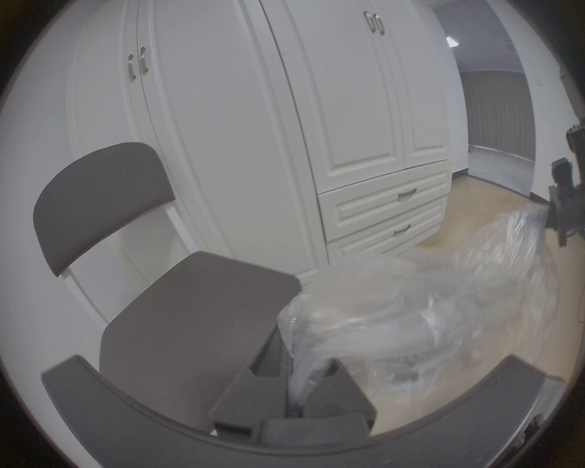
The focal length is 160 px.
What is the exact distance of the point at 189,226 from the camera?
45.1 cm

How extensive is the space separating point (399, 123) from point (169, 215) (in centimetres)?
82.3

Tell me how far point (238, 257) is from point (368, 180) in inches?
21.09

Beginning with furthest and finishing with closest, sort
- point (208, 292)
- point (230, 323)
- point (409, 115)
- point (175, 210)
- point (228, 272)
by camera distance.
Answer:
point (409, 115), point (175, 210), point (228, 272), point (208, 292), point (230, 323)

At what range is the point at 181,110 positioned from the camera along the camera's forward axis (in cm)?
30.1

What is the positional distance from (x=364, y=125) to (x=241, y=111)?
383mm

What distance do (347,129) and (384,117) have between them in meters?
0.170

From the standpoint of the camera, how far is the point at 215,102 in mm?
318

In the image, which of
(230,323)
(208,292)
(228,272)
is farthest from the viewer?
(228,272)

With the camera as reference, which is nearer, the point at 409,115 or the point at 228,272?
the point at 228,272

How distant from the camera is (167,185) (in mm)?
344

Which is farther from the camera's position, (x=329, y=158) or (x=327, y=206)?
(x=327, y=206)

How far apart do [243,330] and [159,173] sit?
16.80 inches

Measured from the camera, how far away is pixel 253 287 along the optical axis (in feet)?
0.766

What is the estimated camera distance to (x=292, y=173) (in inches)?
17.89

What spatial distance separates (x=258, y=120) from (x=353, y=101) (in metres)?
0.303

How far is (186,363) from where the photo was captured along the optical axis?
0.430 feet

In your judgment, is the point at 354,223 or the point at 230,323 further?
the point at 354,223

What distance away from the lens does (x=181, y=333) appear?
17.3cm

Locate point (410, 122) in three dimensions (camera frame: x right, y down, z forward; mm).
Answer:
(461, -435, 442)

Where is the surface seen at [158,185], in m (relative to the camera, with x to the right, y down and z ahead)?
(-0.345, -0.127, 0.324)

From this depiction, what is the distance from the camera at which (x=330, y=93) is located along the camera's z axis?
36.3 cm

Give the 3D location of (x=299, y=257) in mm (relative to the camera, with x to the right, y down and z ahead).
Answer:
(27, 88, 598)
